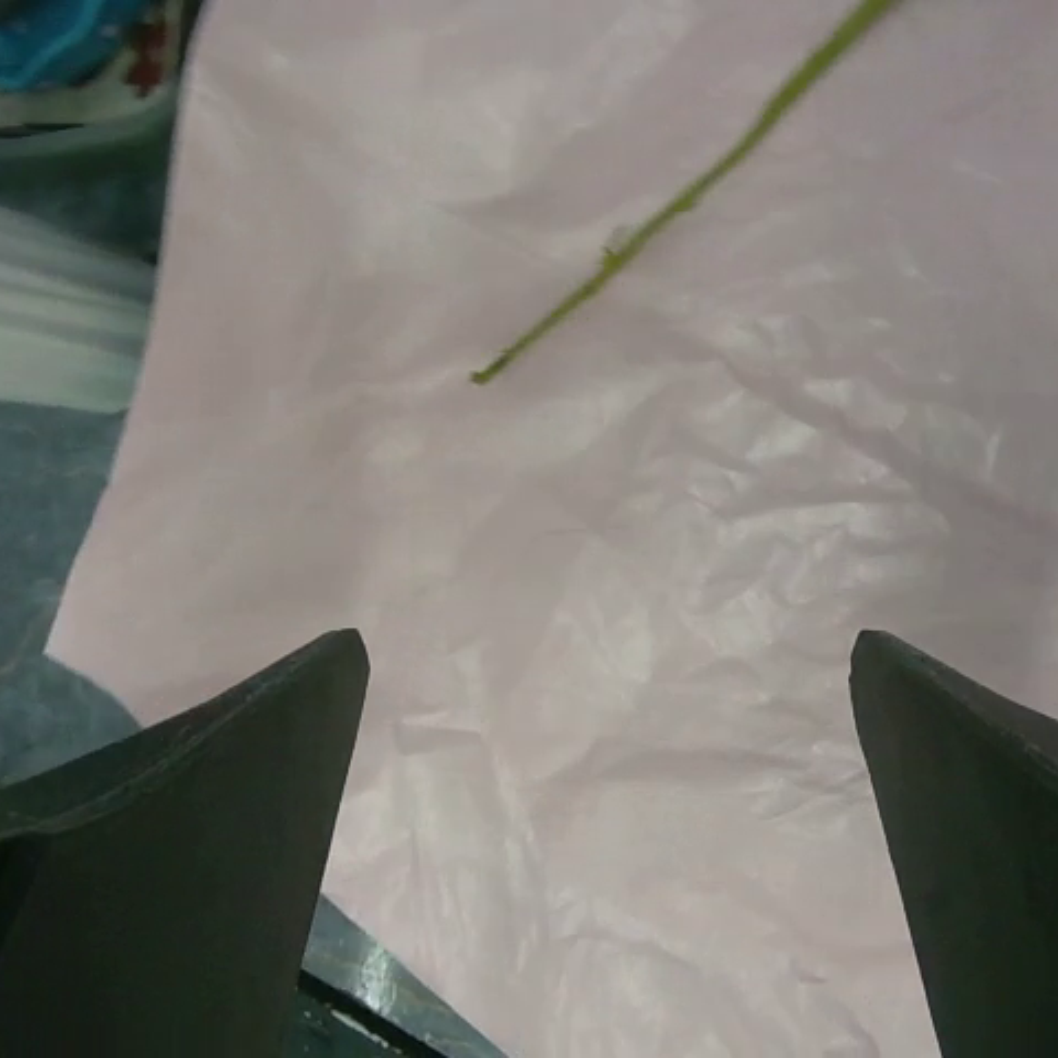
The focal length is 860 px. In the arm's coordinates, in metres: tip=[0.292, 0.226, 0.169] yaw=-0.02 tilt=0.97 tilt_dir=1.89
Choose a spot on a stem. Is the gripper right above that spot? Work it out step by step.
Stem: at (785, 104)
Spot straight below the gripper: (812, 601)
Gap right in the image ≈ -0.005 m
Gap up in the image ≈ 0.168 m
Image right, in the arm's axes = (cos(yaw), sin(yaw)) = (cos(-0.02), sin(-0.02)) = (1.000, -0.020)
Image up, in the arm's axes = (-sin(yaw), cos(yaw)) = (0.020, 1.000)
Move = gap right · image right + gap up · image up = -0.005 · (1.000, -0.020) + 0.168 · (0.020, 1.000) = (-0.002, 0.168) m
Target = tip + move = (0.292, 0.226) + (-0.002, 0.168) = (0.290, 0.394) m
Length of the move = √((-0.002)² + 0.168²) = 0.168 m
Lined up (within 0.02 m)? 0.168 ≥ 0.02, so no
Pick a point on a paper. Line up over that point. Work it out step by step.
Paper: at (962, 384)
Spot straight below the gripper: (812, 601)
Gap right in the image ≈ 0.049 m
Gap up in the image ≈ 0.068 m
Image right, in the arm's axes = (cos(yaw), sin(yaw)) = (cos(-0.02), sin(-0.02)) = (1.000, -0.020)
Image up, in the arm's axes = (-sin(yaw), cos(yaw)) = (0.020, 1.000)
Move = gap right · image right + gap up · image up = 0.049 · (1.000, -0.020) + 0.068 · (0.020, 1.000) = (0.050, 0.067) m
Target = tip + move = (0.292, 0.226) + (0.050, 0.067) = (0.342, 0.293) m
Length of the move = √(0.050² + 0.067²) = 0.084 m
Already lined up (within 0.02 m)? 0.084 ≥ 0.02, so no
